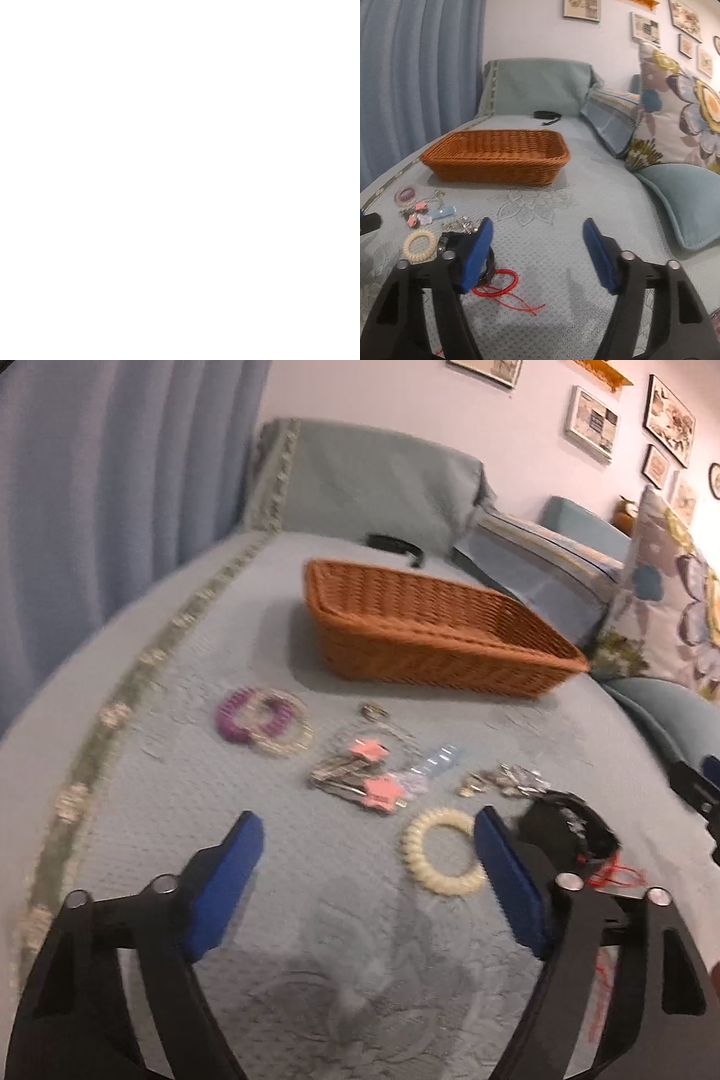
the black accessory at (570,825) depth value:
15.5 centimeters
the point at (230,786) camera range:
18.8 centimeters
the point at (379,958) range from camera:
12.8 centimeters
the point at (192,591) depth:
42.1 centimeters
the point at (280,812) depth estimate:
18.1 centimeters
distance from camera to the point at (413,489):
96.9 centimeters
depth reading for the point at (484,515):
99.2 centimeters
